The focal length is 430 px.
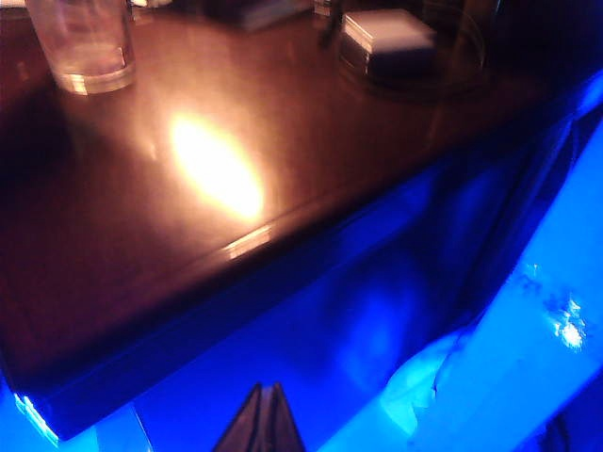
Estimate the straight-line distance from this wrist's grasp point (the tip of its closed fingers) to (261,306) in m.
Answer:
0.167

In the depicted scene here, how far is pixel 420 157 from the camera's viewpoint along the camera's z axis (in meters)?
0.330

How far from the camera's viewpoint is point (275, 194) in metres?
0.280

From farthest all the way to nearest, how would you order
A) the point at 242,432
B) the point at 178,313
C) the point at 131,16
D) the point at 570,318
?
1. the point at 131,16
2. the point at 570,318
3. the point at 178,313
4. the point at 242,432

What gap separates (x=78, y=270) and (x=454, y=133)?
0.966 ft

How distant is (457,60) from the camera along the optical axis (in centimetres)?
47.3

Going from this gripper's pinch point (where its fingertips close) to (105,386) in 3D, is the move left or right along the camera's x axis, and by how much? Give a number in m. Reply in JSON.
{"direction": "left", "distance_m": 0.086}

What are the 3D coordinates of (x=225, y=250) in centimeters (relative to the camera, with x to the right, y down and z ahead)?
(-4.5, 1.5, 23.9)

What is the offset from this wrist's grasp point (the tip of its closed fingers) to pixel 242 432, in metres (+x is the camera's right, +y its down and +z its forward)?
(-0.003, 0.001, -0.016)

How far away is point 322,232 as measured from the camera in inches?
10.61

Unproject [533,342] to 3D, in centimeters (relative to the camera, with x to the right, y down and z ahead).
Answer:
(24.0, 12.4, 45.5)

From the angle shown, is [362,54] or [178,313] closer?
[178,313]

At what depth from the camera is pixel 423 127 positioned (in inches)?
14.22

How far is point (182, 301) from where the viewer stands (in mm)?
216

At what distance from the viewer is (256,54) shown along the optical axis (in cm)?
45.8

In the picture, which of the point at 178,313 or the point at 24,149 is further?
the point at 24,149

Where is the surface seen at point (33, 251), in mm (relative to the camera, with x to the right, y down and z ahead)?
(-145, 14, 228)

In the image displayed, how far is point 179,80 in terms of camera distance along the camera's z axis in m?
0.400

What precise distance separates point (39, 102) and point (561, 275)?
1.585 feet

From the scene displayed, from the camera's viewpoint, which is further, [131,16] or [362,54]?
[131,16]

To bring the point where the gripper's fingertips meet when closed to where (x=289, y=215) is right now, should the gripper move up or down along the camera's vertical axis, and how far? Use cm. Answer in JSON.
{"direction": "up", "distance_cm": 4.3}

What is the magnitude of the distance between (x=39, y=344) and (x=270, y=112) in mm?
246

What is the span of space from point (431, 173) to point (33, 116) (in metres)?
0.315

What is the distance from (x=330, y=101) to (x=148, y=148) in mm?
166

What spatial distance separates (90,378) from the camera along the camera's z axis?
19.5cm

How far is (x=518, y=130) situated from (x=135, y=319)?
376 millimetres

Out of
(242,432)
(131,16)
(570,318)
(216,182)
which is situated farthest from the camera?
(131,16)
